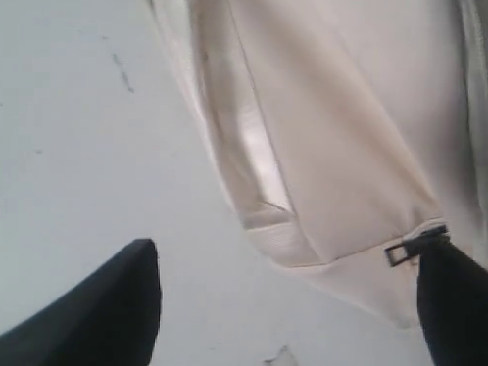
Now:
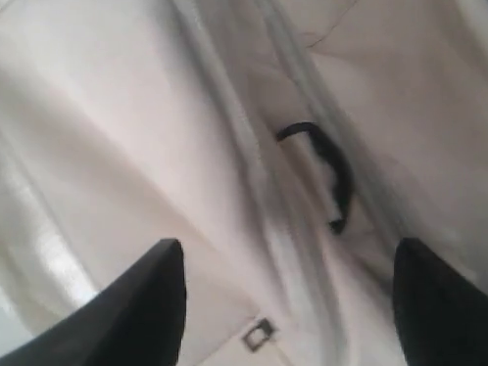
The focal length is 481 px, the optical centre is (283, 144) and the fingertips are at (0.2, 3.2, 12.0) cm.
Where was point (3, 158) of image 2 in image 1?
[228, 35]
